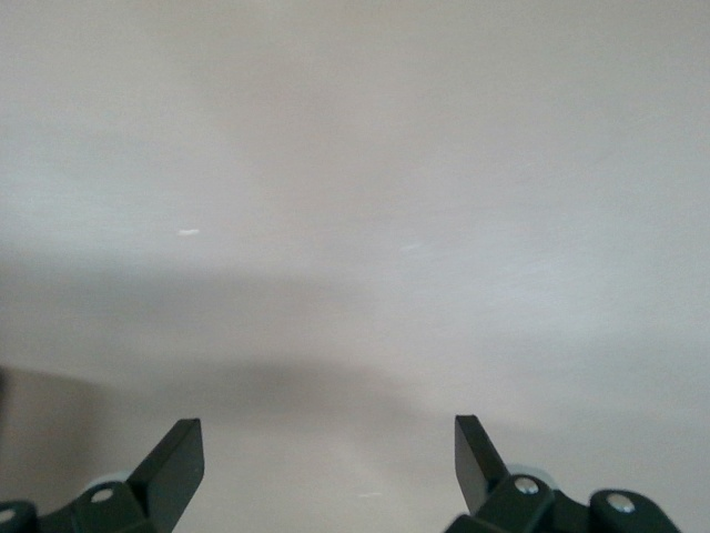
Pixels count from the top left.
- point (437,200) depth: 26.9 centimeters
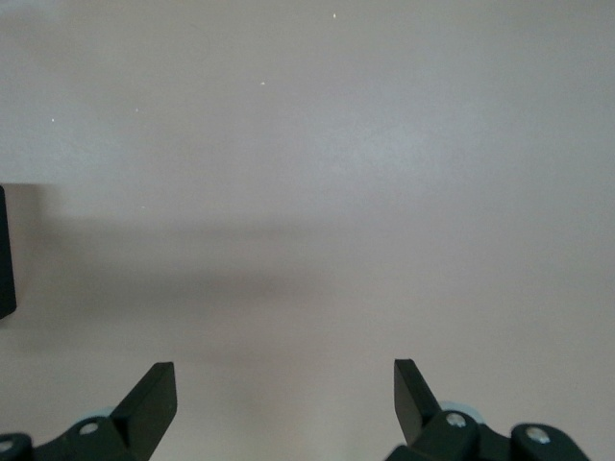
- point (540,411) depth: 63.9 centimeters
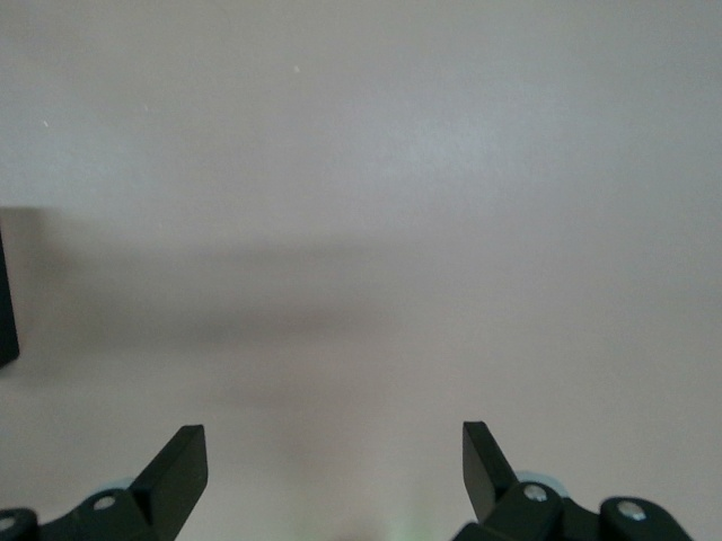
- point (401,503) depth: 67.2 centimeters
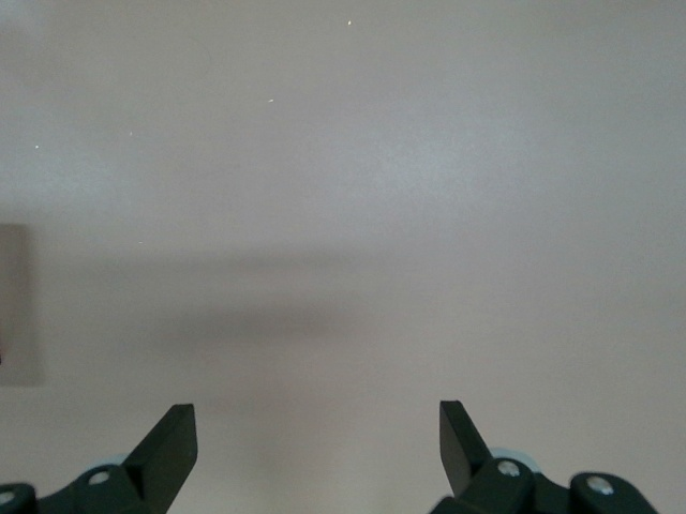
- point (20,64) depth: 57.7 centimeters
